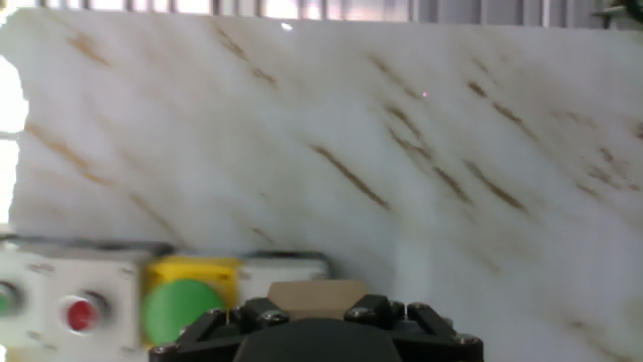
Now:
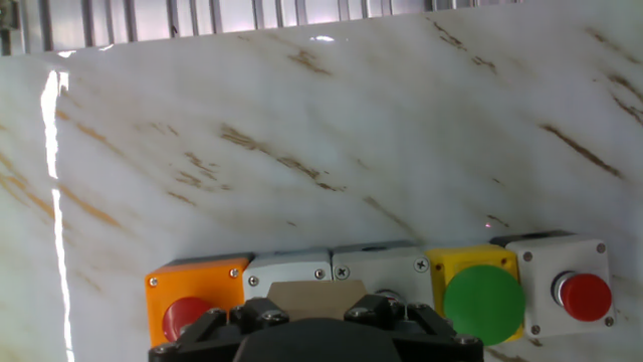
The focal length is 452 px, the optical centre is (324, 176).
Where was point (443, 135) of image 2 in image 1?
[216, 142]
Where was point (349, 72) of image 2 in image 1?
[128, 66]
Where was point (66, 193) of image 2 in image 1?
out of view
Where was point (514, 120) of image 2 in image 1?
[289, 137]
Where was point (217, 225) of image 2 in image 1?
out of view
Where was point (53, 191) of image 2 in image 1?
out of view
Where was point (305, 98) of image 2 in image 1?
[81, 85]
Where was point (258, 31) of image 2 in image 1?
[40, 11]
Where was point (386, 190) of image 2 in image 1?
[152, 190]
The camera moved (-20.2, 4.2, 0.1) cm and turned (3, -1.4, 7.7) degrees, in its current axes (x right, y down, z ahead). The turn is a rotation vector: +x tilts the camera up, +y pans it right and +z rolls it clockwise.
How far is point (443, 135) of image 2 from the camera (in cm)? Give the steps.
Same point in image 1: (216, 142)
Lens distortion: small
Without the rotation = (216, 142) rotated by (-3, 1.4, -7.7) degrees = (226, 180)
Disparity in x = 226 - 443 = -217 px
Pixels from centre = 226 - 324 = -98 px
Depth = (focal length · move right - pixels from centre · move ahead) / disparity = (452 · (-20.2) - (-98) · 0.1) / (-217) = (-9130.4 - (-9.8)) / (-217) = -9120.6 / (-217) = 42.0 cm
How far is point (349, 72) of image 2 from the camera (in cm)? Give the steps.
Same point in image 1: (128, 66)
Lens distortion: small
Without the rotation = (128, 66) rotated by (-3, 1.4, -7.7) degrees = (132, 118)
Disparity in x = 132 - 349 = -217 px
Pixels from centre = 132 - 324 = -192 px
Depth = (focal length · move right - pixels from centre · move ahead) / disparity = (452 · (-20.2) - (-192) · 0.1) / (-217) = (-9130.4 - (-19.2)) / (-217) = -9111.2 / (-217) = 42.0 cm
